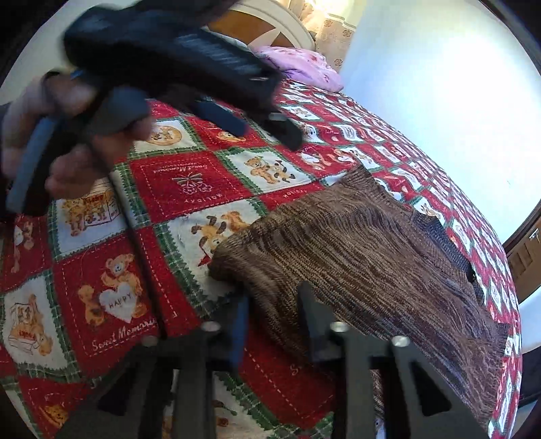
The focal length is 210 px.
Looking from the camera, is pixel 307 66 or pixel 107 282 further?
pixel 307 66

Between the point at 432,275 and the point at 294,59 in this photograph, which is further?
the point at 294,59

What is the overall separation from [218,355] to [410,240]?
0.768 feet

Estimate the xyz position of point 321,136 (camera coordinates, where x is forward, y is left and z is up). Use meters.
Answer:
(0.384, -0.099, 0.196)

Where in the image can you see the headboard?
[270,30]

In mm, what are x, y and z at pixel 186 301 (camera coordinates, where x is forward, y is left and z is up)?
(112, 52, -42)

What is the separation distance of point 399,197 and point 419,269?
17.3 cm

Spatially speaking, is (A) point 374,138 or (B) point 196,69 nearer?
(B) point 196,69

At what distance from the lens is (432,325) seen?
0.12 meters

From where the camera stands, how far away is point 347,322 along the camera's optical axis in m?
0.12

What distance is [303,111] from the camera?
451 millimetres

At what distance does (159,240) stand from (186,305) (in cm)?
5.2

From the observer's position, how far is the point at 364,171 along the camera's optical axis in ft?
0.88

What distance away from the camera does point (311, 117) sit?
1.435 ft

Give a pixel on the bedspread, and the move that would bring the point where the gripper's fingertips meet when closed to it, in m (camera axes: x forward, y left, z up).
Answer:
[168, 176], offset (0.041, 0.097, 0.089)

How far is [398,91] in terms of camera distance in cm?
149.0

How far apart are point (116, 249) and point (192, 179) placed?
0.312ft

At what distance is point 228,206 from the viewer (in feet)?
0.57

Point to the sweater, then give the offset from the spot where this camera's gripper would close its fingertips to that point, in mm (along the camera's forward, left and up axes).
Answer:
(372, 256), offset (25, -79, 17)

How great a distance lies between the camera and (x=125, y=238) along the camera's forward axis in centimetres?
12.3
